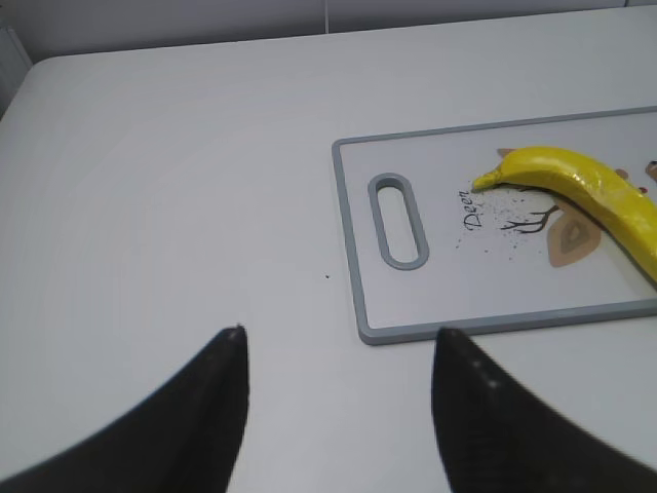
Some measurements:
- the board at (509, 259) depth (from camera): 40.8 centimeters
- the board sideways distance from gripper: 14.0 centimeters right
